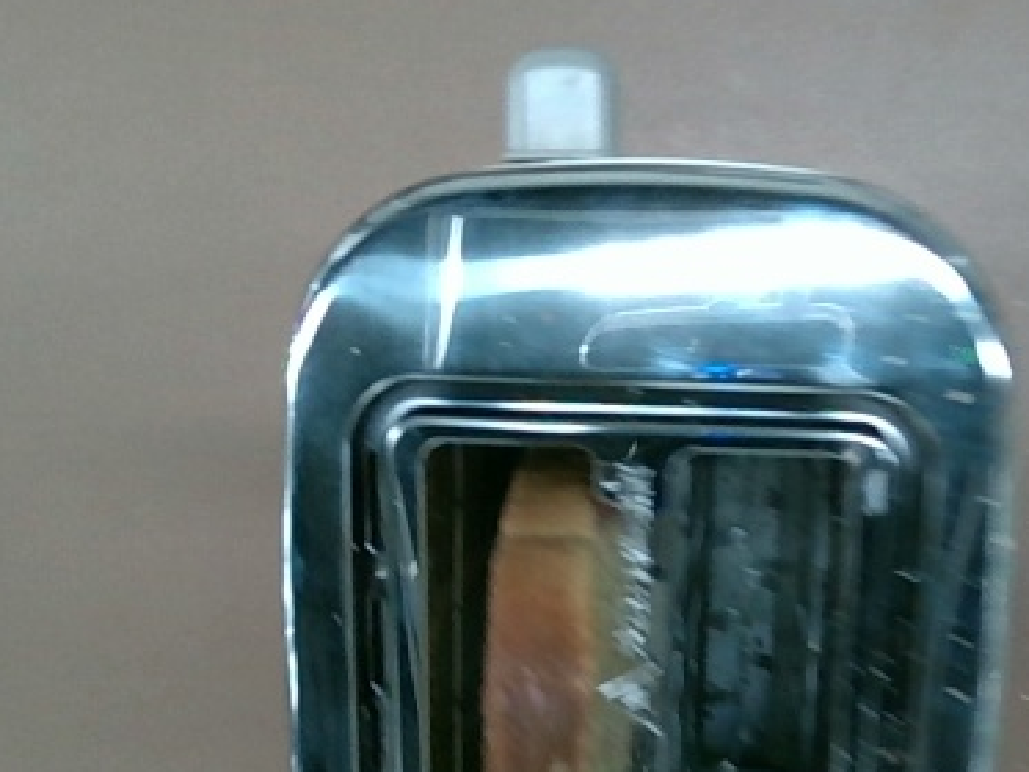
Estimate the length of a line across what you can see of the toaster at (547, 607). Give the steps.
Physical size ≈ 15.0 cm
Opposite edges: (284, 605), (1002, 611)
Apparent size = √((1002 − 284)² + (611 − 605)²) = 718 px
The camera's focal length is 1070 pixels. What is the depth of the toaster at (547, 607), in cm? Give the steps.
Depth = focal length × physical size / apparent size = 1070 × 15.0 / 718 = 22.4 cm
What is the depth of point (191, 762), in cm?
43.8
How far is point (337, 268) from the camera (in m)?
0.21
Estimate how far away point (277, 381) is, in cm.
40.3
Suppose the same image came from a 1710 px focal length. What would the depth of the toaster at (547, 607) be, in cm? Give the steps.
Depth = focal length × physical size / apparent size = 1710 × 15.0 / 718 = 35.7 cm
